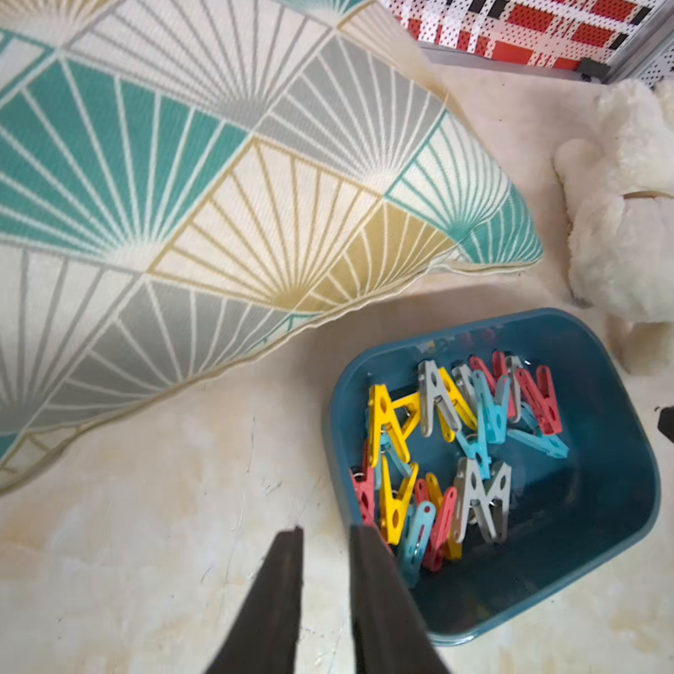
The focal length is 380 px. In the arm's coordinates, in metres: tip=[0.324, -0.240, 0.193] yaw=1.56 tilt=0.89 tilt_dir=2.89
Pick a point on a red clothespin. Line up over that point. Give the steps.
Red clothespin: pixel (541, 399)
Going straight down, the gripper lands at: (246, 517)
Offset right in the picture: about 0.244 m
Offset up in the picture: about 0.085 m
Picture right, in the arm's axes = (cos(yaw), sin(yaw)) = (cos(1.56), sin(1.56)) = (0.011, 1.000)
Picture up, in the arm's axes = (-sin(yaw), cos(yaw)) = (-1.000, 0.011)
Move = offset right * picture right + offset up * picture up = 0.244 * (0.011, 1.000) + 0.085 * (-1.000, 0.011) = (-0.082, 0.245) m
Goal = tip + move = (0.324, -0.240) + (-0.082, 0.245) = (0.242, 0.005) m
Distance to move = sqrt((-0.082)^2 + 0.245^2) = 0.258 m
Already lined up (within 0.02 m)? 0.258 >= 0.02, so no
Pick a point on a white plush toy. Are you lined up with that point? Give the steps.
White plush toy: pixel (642, 178)
Going straight down, the gripper lands at: (246, 517)
Offset right in the picture: about 0.341 m
Offset up in the picture: about 0.273 m
Picture right, in the arm's axes = (cos(yaw), sin(yaw)) = (cos(1.56), sin(1.56)) = (0.011, 1.000)
Picture up, in the arm's axes = (-sin(yaw), cos(yaw)) = (-1.000, 0.011)
Move = offset right * picture right + offset up * picture up = 0.341 * (0.011, 1.000) + 0.273 * (-1.000, 0.011) = (-0.269, 0.344) m
Goal = tip + move = (0.324, -0.240) + (-0.269, 0.344) = (0.055, 0.104) m
Distance to move = sqrt((-0.269)^2 + 0.344^2) = 0.437 m
Lined up (within 0.02 m)? 0.437 >= 0.02, so no
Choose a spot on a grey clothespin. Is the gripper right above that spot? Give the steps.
Grey clothespin: pixel (432, 389)
Going straight down, the gripper lands at: (246, 517)
Offset right in the picture: about 0.136 m
Offset up in the picture: about 0.085 m
Picture right, in the arm's axes = (cos(yaw), sin(yaw)) = (cos(1.56), sin(1.56)) = (0.011, 1.000)
Picture up, in the arm's axes = (-sin(yaw), cos(yaw)) = (-1.000, 0.011)
Move = offset right * picture right + offset up * picture up = 0.136 * (0.011, 1.000) + 0.085 * (-1.000, 0.011) = (-0.084, 0.137) m
Goal = tip + move = (0.324, -0.240) + (-0.084, 0.137) = (0.240, -0.103) m
Distance to move = sqrt((-0.084)^2 + 0.137^2) = 0.161 m
Lined up (within 0.02 m)? 0.161 >= 0.02, so no
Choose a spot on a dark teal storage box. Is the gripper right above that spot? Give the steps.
Dark teal storage box: pixel (586, 499)
Going straight down, the gripper lands at: (246, 517)
Offset right in the picture: about 0.283 m
Offset up in the picture: about 0.009 m
Picture right, in the arm's axes = (cos(yaw), sin(yaw)) = (cos(1.56), sin(1.56)) = (0.011, 1.000)
Picture up, in the arm's axes = (-sin(yaw), cos(yaw)) = (-1.000, 0.011)
Move = offset right * picture right + offset up * picture up = 0.283 * (0.011, 1.000) + 0.009 * (-1.000, 0.011) = (-0.006, 0.283) m
Goal = tip + move = (0.324, -0.240) + (-0.006, 0.283) = (0.318, 0.043) m
Distance to move = sqrt((-0.006)^2 + 0.283^2) = 0.283 m
Lined up (within 0.02 m)? 0.283 >= 0.02, so no
